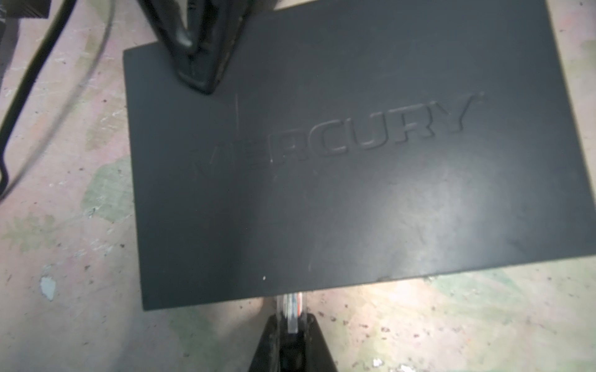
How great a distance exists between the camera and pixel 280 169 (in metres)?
0.087

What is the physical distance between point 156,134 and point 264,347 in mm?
93

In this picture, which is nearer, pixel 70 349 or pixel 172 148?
pixel 172 148

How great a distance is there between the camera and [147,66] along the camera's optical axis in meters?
0.093

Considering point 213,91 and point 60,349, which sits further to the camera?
point 60,349

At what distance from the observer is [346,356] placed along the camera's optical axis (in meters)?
0.096

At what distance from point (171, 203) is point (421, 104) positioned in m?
0.110

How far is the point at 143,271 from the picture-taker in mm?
88

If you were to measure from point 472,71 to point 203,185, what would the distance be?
11.6 centimetres

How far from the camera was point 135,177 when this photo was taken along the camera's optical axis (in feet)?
0.300

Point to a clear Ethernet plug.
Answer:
(292, 306)

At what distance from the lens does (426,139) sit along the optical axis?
0.085 meters

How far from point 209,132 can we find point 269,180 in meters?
0.033

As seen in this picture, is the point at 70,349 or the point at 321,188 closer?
the point at 321,188

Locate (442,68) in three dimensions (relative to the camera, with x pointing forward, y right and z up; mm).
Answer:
(82, 60, 49)

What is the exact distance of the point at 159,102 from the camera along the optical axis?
0.092 meters

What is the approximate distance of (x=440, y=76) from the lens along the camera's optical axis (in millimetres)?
83

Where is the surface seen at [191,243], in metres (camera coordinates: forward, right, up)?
(0.087, -0.041, -0.016)

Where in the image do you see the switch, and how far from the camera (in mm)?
[322, 193], 87 mm
